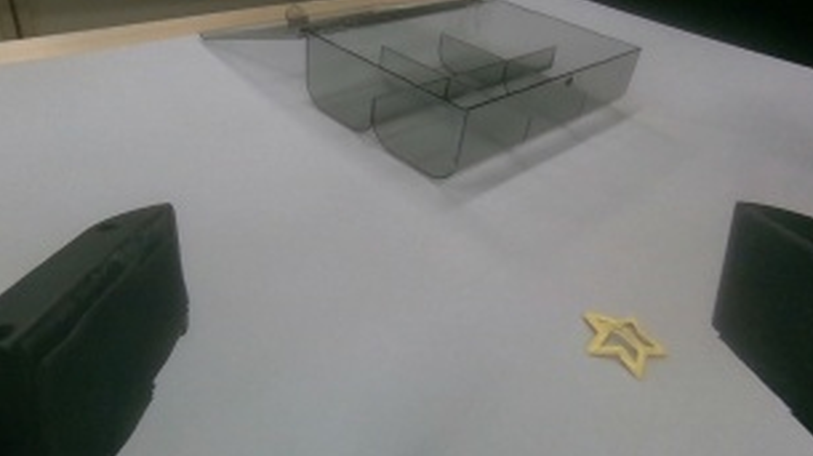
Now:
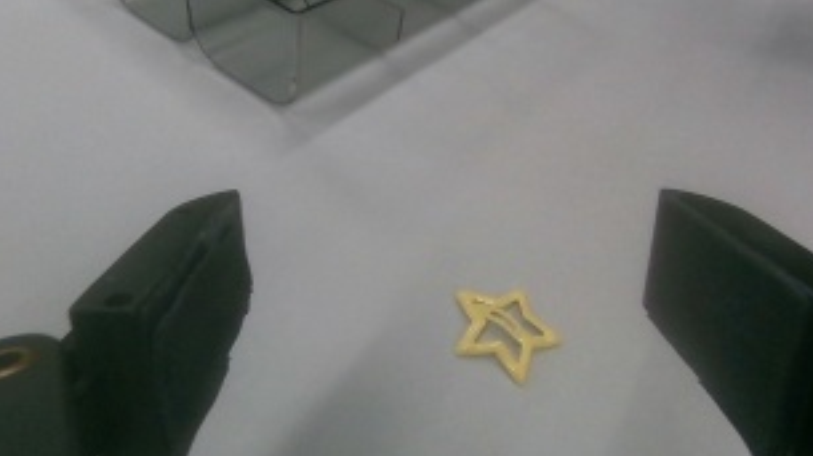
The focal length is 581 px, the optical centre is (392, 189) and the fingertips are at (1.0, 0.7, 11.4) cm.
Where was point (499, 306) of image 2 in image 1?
[619, 324]
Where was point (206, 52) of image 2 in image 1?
[381, 139]
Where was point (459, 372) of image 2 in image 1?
[588, 365]
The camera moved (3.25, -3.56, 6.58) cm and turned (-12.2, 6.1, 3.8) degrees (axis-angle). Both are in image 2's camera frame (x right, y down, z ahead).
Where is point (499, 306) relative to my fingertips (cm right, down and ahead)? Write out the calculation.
Match in image 1: (619, 324)
Lens distortion: small
Without the rotation = (619, 324) rotated by (12.2, -6.1, -3.8) degrees = (550, 183)
Shift in y = 183 - 306 = -123 px
Pixels from centre = 183 - 189 = -6 px
Depth = (focal length × move down - pixels from centre × move ahead) / shift = (581 × (-3.56) - (-6) × 6.58) / (-123) = (-2068.36 - (-39.48)) / (-123) = -2028.88 / (-123) = 16.5 cm
Right of the camera = (x - centre x) × depth / focal length = (499 - 392) × 16.5 / 581 = 3.0 cm
Down from the camera = (y - centre y) × depth / focal length = (306 - 189) × 16.5 / 581 = 3.3 cm
From the fingertips = (right, down, depth) - fingertips = (3.0, 3.3, 16.5) - (1.0, 0.7, 11.4) = (2.0, 2.6, 5.1) cm
Between the fingers? no
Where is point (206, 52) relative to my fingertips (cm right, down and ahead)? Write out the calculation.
Match in image 1: (381, 139)
Lens distortion: small
Without the rotation = (381, 139) rotated by (12.2, -6.1, -3.8) degrees = (309, 12)
Shift in x = 309 - 206 = 103 px
Pixels from centre = 309 - 392 = -83 px
Depth = (focal length × move right - pixels from centre × move ahead) / shift = (581 × 3.25 - (-83) × 6.58) / 103 = (1888.25 - (-546.14)) / 103 = 2434.39 / 103 = 23.6 cm
Right of the camera = (x - centre x) × depth / focal length = (206 - 392) × 23.6 / 581 = -7.6 cm
Down from the camera = (y - centre y) × depth / focal length = (52 - 189) × 23.6 / 581 = -5.6 cm
From the fingertips = (right, down, depth) - fingertips = (-7.6, -5.6, 23.6) - (1.0, 0.7, 11.4) = (-8.6, -6.3, 12.2) cm
Between the fingers? no
